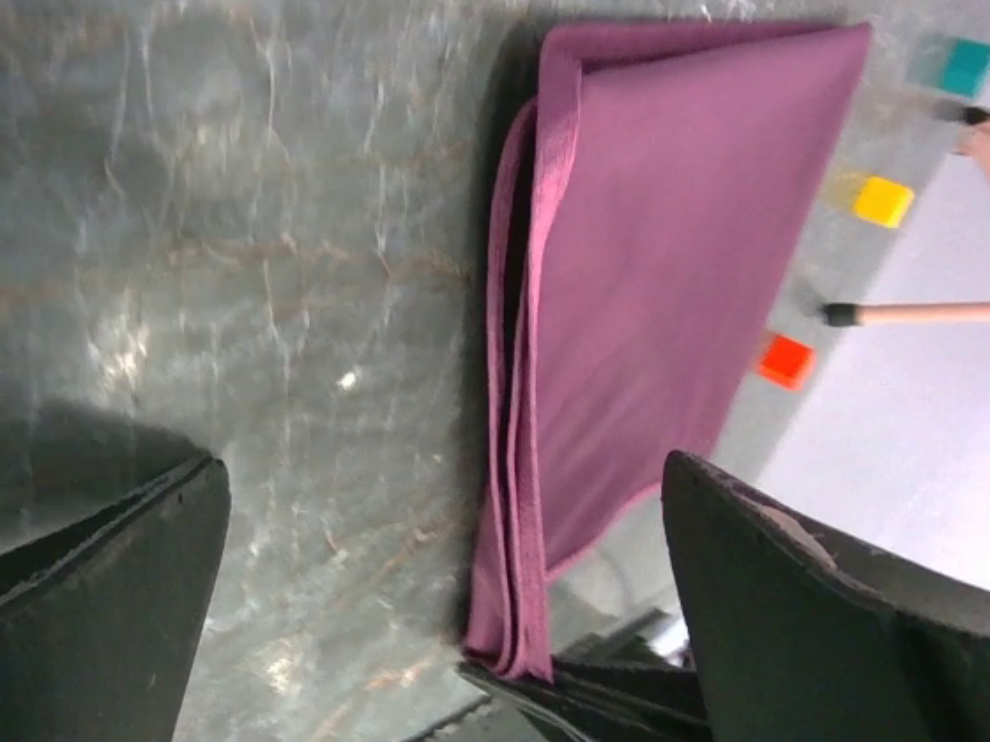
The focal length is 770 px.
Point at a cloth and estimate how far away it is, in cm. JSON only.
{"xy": [670, 138], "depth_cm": 22.8}
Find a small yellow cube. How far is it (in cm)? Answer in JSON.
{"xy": [884, 200], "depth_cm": 50.4}
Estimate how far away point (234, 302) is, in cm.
13.5
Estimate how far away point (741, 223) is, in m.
0.316
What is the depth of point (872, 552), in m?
0.094
